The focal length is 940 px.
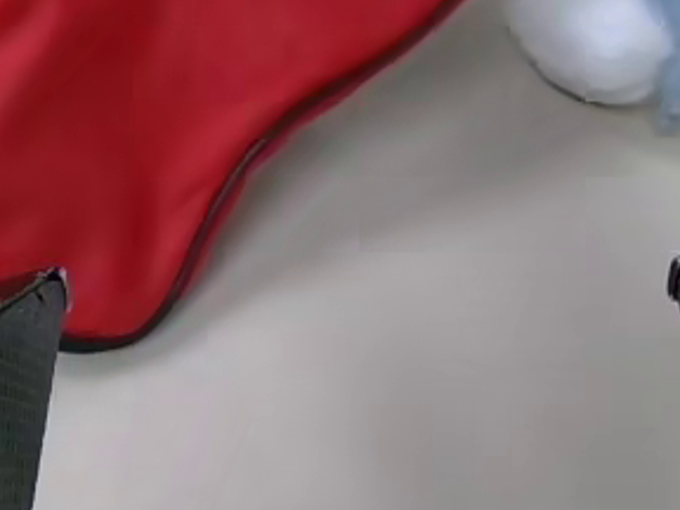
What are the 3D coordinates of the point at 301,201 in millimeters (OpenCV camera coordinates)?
(-13, -17, 295)

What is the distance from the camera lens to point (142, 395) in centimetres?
25.7

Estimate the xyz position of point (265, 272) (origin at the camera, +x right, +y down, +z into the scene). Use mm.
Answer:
(-23, 5, 281)

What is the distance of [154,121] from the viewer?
10.04 inches

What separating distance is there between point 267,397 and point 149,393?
33mm

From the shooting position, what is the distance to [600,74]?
1.038 ft

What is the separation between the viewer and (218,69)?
0.254 m

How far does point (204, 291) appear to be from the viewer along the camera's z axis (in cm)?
27.6

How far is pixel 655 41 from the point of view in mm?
318

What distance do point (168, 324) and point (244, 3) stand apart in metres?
0.094

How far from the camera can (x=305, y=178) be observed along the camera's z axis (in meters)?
0.300

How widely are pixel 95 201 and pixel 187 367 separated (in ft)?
0.175

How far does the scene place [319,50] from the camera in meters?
0.262

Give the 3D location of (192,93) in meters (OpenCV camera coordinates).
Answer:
(-0.041, -0.045, 0.255)

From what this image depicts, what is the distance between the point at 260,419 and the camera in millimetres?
256
